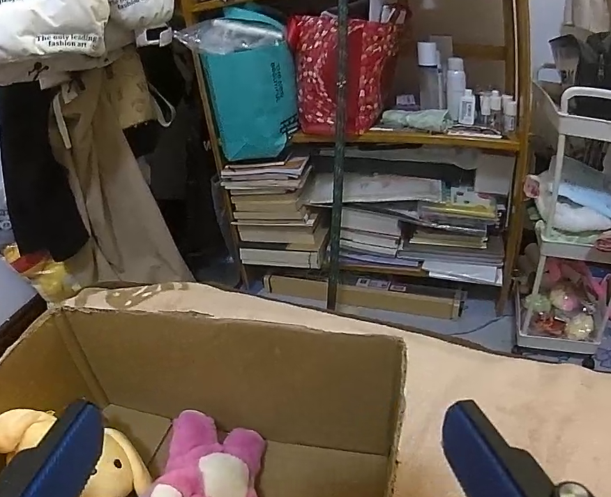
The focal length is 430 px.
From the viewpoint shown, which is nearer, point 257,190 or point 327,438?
point 327,438

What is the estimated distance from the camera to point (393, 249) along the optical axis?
983 millimetres

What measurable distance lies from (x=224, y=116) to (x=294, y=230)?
1.015ft

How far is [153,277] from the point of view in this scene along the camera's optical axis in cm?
107.2

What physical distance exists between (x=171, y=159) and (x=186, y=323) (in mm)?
919

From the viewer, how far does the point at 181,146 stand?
1081mm

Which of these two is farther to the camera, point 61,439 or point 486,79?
point 486,79

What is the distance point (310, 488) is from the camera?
0.819 ft

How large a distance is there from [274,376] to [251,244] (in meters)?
0.83

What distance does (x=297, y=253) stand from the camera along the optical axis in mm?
1041

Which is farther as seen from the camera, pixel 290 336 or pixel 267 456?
pixel 267 456

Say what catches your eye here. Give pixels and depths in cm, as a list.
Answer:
- yellow dog plush (116,473): 22.1 cm
- white cart (583,253): 67.1 cm
- pink bear plush (217,494): 20.7 cm
- open cardboard box (248,365): 25.2 cm
- blanket (590,449): 24.2 cm

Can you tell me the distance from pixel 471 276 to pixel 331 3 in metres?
0.66

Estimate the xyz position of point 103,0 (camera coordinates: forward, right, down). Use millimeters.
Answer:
(618, -348, -455)

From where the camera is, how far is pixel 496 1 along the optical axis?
2.714ft

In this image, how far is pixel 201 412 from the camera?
11.29 inches

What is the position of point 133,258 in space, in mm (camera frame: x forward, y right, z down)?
(1053, -443, 22)

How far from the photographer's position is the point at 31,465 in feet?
0.22
